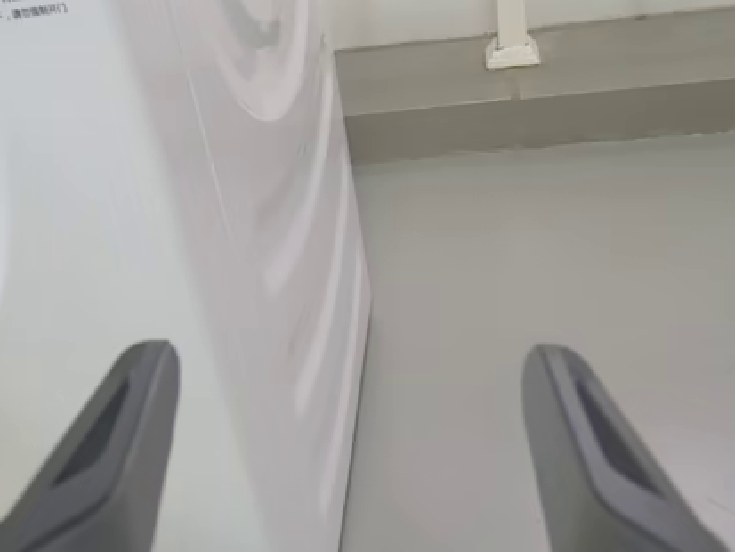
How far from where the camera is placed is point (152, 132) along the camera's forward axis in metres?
0.32

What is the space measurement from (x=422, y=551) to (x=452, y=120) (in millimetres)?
579

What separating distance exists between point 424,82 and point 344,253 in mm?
470

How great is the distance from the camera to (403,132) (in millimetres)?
1065

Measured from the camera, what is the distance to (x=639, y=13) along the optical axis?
3.823 feet

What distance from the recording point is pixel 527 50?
1.09 metres

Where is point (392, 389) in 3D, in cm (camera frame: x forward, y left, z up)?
(76.0, -1.8, -9.8)

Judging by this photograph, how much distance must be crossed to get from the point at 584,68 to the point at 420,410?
55.9 centimetres

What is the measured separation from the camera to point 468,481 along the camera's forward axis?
66.6cm

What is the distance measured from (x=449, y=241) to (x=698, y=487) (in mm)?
385

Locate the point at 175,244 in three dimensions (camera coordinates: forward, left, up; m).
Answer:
(0.350, 0.080, 0.012)

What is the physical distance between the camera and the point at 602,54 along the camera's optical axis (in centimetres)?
111.6

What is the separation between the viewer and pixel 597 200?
3.173ft

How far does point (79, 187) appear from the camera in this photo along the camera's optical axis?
33.7 cm

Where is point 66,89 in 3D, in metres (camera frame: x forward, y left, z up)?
(0.312, 0.113, 0.069)

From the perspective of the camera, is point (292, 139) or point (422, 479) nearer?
point (292, 139)

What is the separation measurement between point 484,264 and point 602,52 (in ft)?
1.29

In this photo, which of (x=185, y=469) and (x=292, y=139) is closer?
(x=185, y=469)

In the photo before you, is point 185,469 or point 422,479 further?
point 422,479

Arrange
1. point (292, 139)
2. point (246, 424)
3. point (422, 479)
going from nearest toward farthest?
point (246, 424), point (292, 139), point (422, 479)

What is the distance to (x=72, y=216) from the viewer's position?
1.129ft

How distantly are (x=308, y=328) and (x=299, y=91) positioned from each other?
15.3 centimetres

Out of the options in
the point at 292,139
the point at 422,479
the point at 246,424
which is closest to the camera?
the point at 246,424
